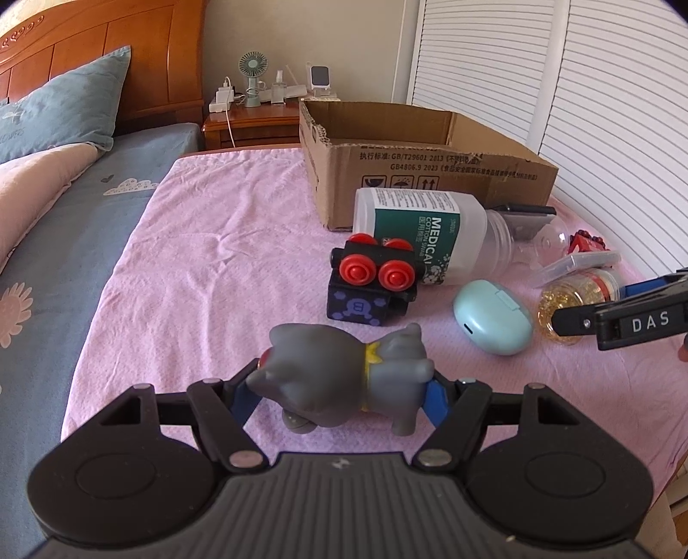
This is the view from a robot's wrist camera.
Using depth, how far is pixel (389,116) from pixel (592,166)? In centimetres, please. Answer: approx 44.5 cm
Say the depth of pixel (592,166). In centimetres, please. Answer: 46.8 cm from the camera.
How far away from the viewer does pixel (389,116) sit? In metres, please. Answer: Approximately 0.437 m.
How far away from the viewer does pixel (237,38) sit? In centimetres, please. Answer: It's about 90.3 cm away.
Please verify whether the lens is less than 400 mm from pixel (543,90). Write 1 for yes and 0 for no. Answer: 0
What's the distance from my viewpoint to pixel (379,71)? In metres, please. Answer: I'd say 1.147 m.
